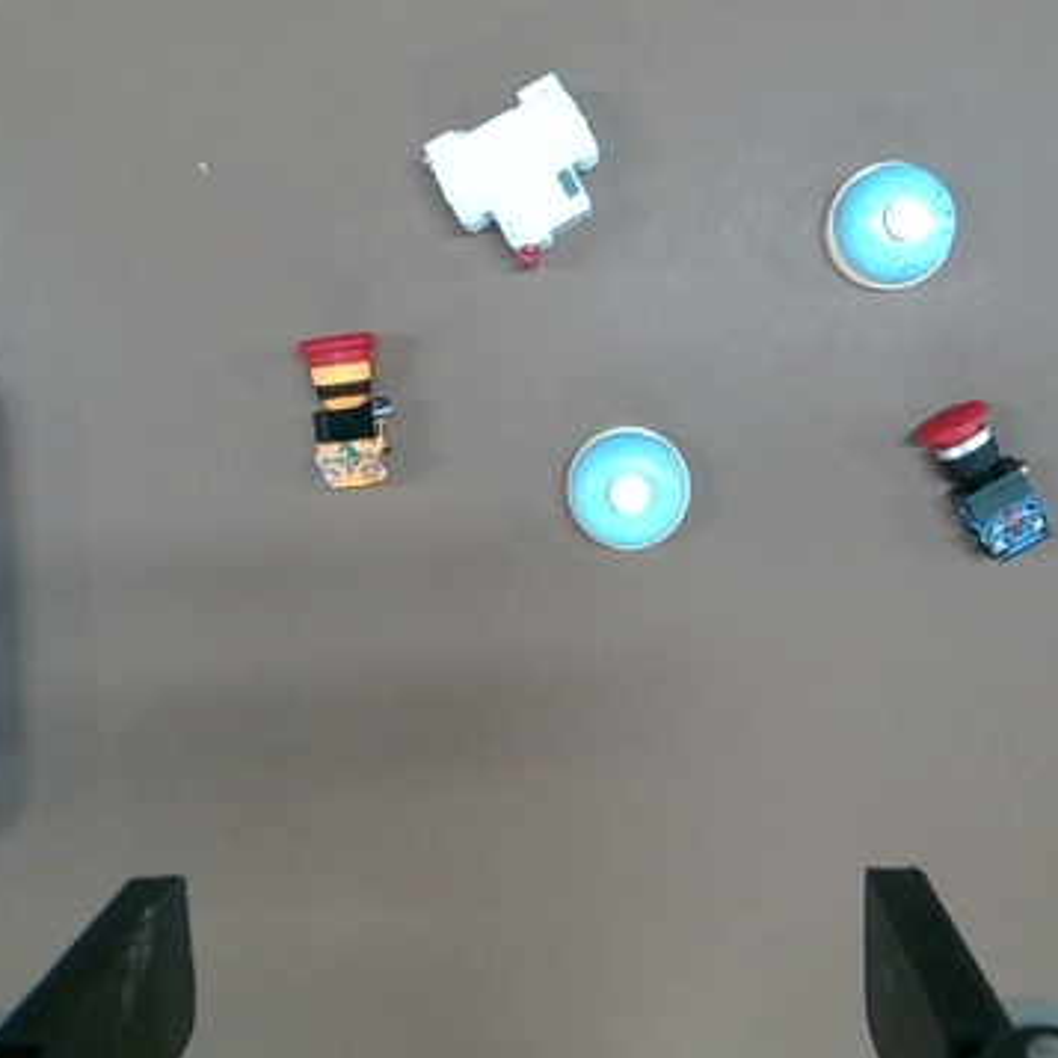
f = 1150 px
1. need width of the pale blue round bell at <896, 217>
6.4 cm
